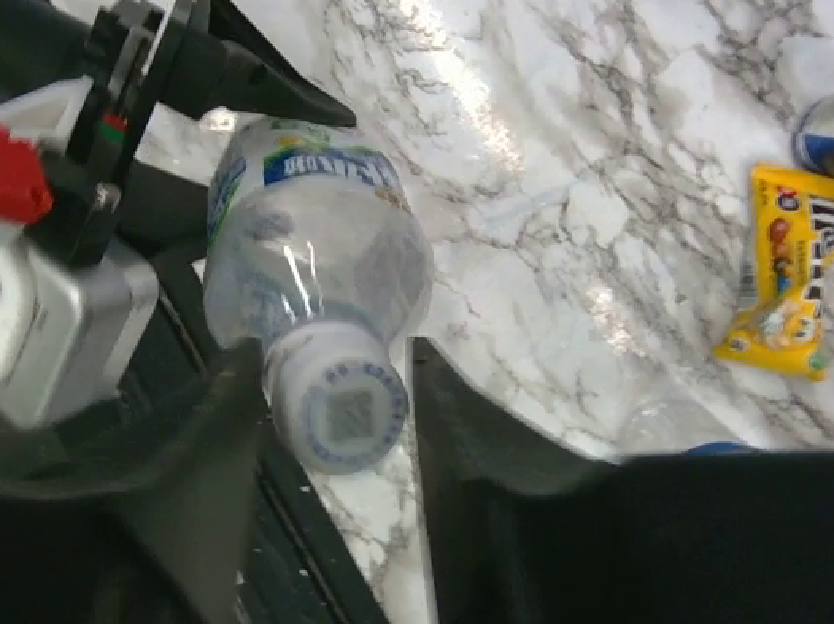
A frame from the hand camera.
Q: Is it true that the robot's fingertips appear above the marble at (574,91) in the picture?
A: No.
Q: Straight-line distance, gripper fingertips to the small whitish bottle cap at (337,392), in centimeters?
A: The distance from the fingertips to the small whitish bottle cap at (337,392) is 1.7 centimeters.
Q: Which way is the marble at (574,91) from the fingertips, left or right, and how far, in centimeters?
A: Seen from the wrist camera, the marble at (574,91) is offset from the fingertips by 14.3 centimeters right.
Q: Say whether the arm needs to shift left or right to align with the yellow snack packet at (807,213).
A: The yellow snack packet at (807,213) is positioned to the gripper's right.
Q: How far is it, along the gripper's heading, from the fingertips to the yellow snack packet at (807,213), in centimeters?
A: The forward offset of the yellow snack packet at (807,213) from the gripper's fingertips along the tool axis is 16.5 centimeters.
